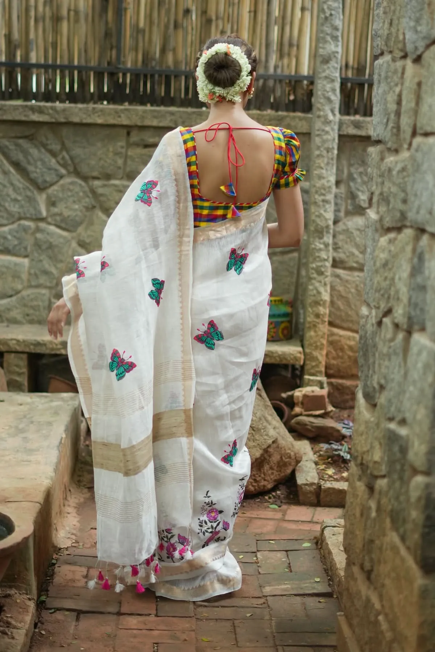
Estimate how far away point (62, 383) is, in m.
5.17
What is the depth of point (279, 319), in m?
5.25
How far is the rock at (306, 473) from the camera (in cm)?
409.0
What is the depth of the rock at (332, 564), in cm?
323.0
